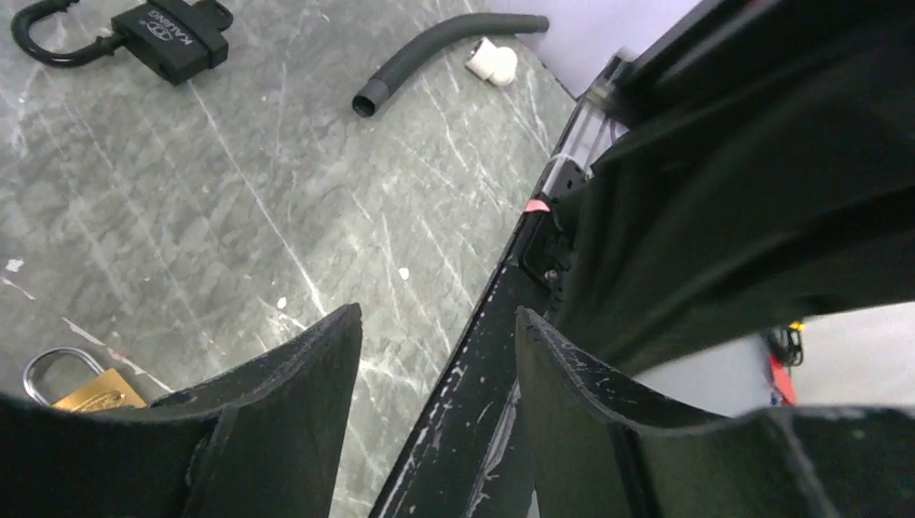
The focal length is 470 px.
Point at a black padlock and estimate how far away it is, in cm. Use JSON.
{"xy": [166, 29], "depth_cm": 31.8}
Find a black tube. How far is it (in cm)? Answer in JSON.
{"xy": [481, 24], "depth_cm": 56.6}
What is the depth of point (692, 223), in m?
0.10
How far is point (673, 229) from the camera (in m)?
0.10
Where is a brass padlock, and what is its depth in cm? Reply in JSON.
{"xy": [106, 393], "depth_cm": 24.3}
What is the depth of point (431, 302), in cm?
40.1
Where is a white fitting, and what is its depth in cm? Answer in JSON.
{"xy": [490, 64], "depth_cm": 53.9}
